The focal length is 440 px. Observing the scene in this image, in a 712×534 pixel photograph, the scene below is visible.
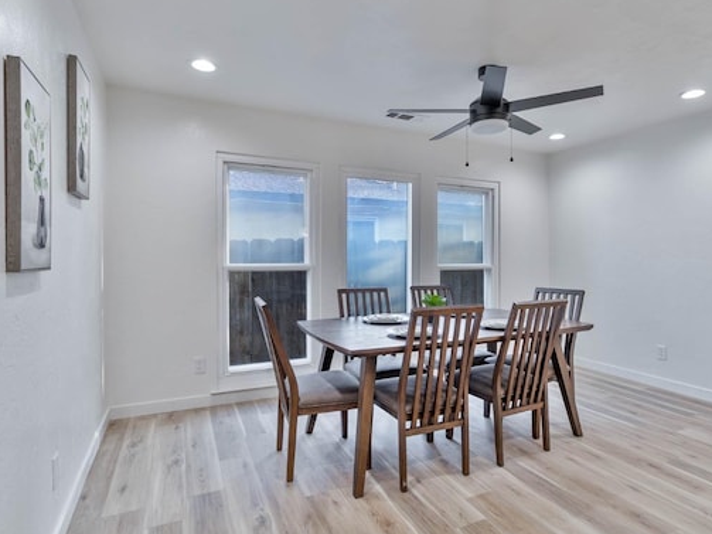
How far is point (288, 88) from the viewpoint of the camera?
336cm

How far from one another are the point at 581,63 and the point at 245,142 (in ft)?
8.72

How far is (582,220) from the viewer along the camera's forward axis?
4.82 metres

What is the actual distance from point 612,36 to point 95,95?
3195mm

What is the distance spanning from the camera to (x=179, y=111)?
363 cm

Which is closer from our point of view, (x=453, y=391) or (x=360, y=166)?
(x=453, y=391)

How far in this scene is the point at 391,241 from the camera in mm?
4535

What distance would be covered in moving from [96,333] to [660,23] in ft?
12.7

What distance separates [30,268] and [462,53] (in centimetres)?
245

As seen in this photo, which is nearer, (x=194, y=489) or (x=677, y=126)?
(x=194, y=489)

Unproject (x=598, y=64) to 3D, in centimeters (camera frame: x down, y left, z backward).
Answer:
(-134, -161, -279)

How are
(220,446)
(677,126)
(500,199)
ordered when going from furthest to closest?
(500,199) → (677,126) → (220,446)

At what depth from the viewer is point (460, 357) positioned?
8.85ft

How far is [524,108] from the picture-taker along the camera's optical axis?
262cm

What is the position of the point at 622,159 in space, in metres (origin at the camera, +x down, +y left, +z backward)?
(-1.11, -2.75, -4.34)

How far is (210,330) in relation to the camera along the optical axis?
12.4 feet

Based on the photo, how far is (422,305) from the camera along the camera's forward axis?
10.9 ft

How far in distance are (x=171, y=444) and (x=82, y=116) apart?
206cm

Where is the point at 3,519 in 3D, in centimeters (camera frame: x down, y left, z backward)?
(72, 100, -135)

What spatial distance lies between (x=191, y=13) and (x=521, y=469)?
3.11 meters

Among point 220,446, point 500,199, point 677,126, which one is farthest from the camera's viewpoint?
point 500,199

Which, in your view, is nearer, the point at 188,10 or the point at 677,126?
the point at 188,10

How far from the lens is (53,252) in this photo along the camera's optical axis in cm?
190
